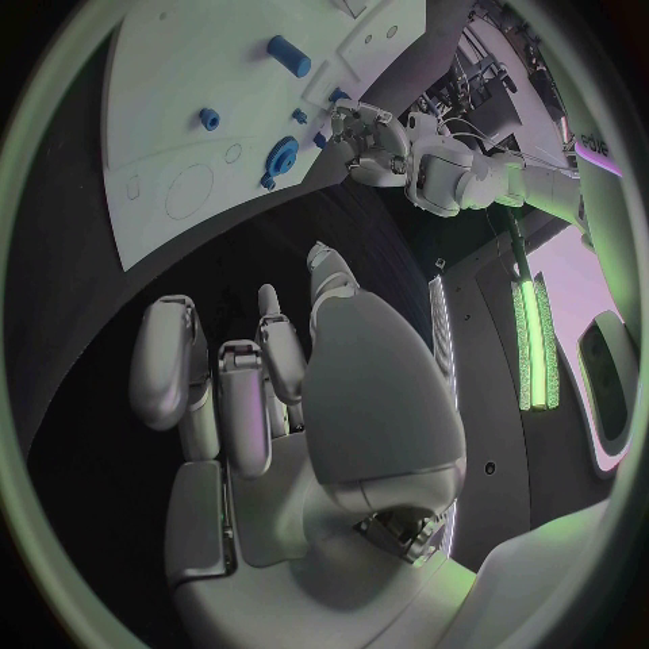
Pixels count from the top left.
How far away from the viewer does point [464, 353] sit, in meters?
1.400 meters
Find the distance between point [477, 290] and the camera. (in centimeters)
164.6 centimeters
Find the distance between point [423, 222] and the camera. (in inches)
84.2 inches
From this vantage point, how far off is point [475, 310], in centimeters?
154.2 centimeters
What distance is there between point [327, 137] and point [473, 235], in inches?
113.0 inches
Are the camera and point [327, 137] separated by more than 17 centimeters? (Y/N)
Y
